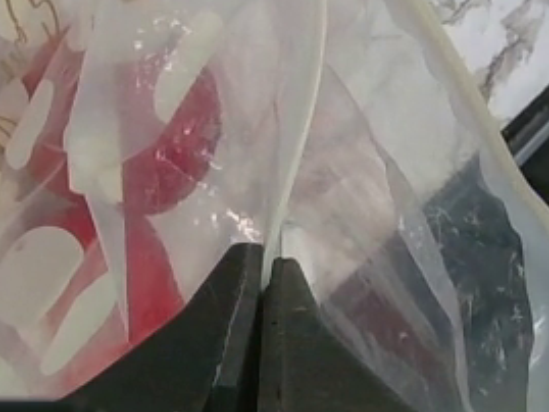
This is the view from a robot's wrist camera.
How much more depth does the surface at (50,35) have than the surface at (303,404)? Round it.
about 25 cm
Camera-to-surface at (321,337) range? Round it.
about 10 cm
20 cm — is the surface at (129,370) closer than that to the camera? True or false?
true
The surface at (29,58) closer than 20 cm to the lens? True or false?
false
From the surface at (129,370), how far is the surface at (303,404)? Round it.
about 2 cm
